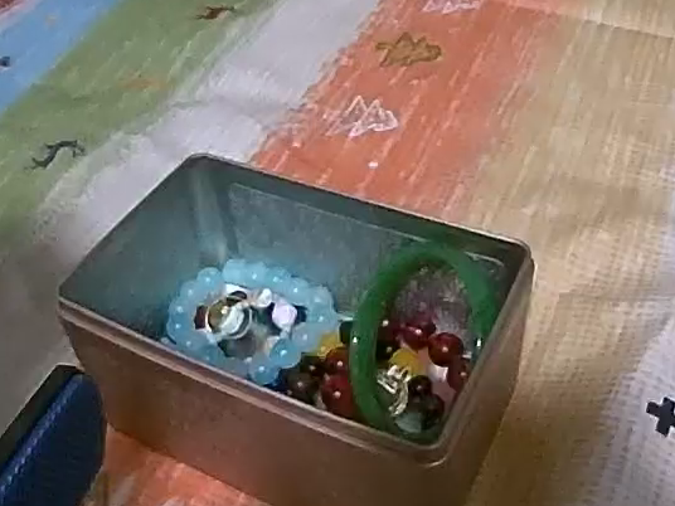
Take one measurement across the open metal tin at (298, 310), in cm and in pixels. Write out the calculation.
Actual size ~ 11.3 cm
Edges: (229, 484), (344, 195)
Apparent size = sqrt((344 - 229)**2 + (484 - 195)**2) = 311 px
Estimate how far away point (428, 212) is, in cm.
36.8
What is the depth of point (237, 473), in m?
0.250
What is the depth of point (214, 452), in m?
0.245
